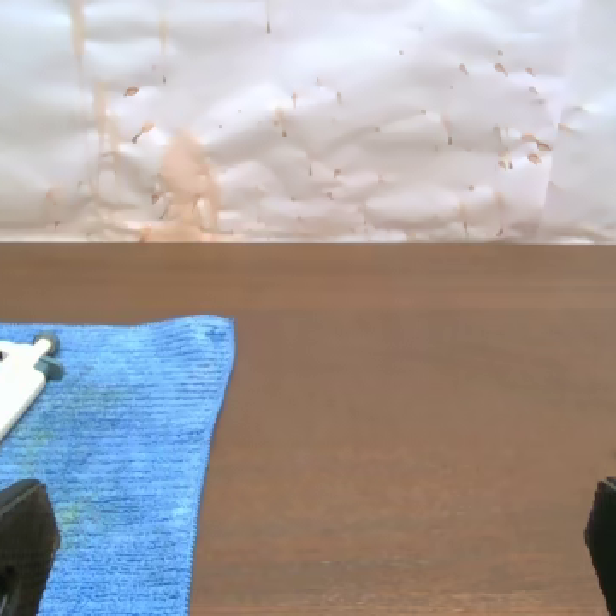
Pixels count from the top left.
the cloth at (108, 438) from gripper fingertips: 29 cm.
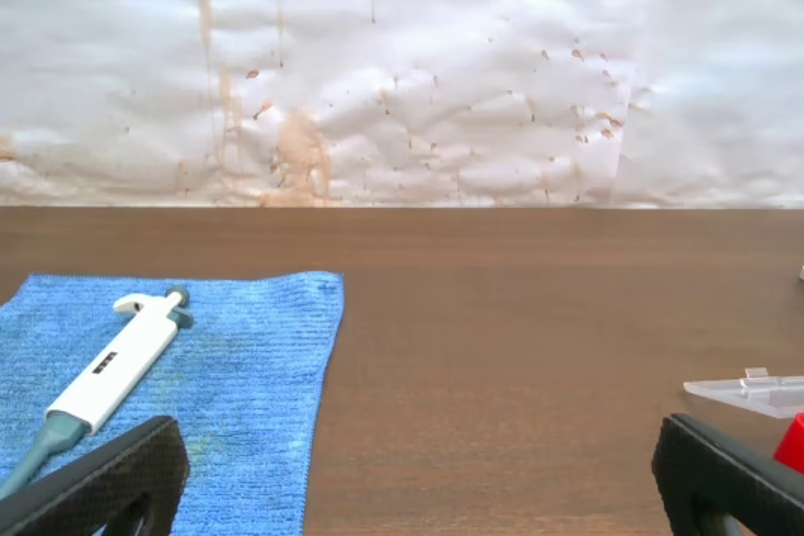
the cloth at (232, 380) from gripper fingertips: 29 cm.
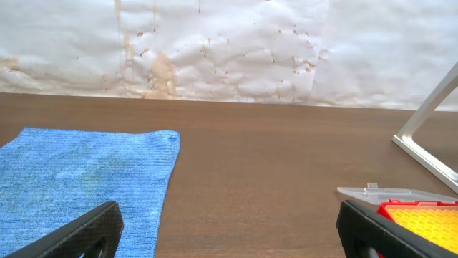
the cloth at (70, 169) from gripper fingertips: 36 cm.
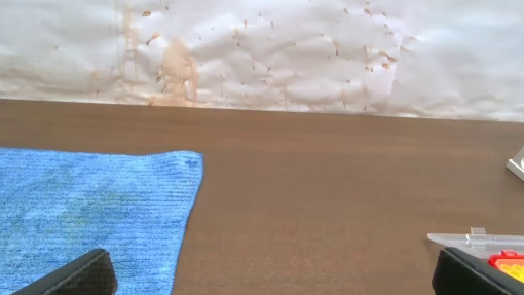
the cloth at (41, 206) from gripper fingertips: 36 cm.
